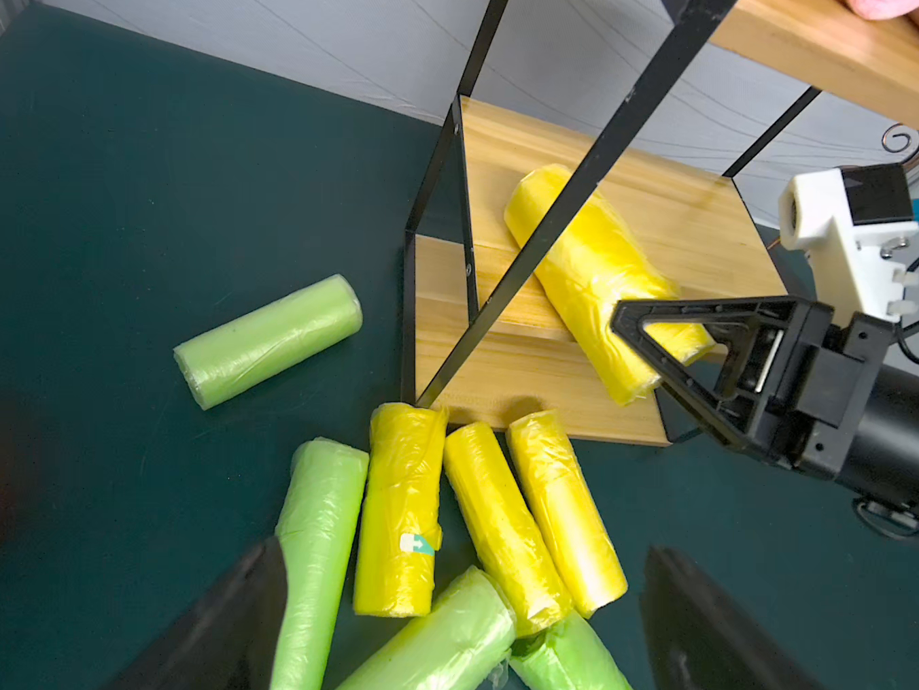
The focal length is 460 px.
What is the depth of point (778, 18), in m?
0.146
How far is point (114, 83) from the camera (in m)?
0.470
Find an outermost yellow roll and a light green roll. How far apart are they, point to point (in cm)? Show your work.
Outermost yellow roll: pixel (561, 503), depth ≈ 35.7 cm
Light green roll: pixel (230, 358), depth ≈ 33.2 cm
Difference in the image plane ≈ 26.8 cm
Depth difference = 35.7 - 33.2 = 2.5 cm
Total distance = √(difference in the image plane² + depth difference²) = √(26.8² + 2.5²) = 26.9 cm
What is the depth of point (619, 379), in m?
0.226
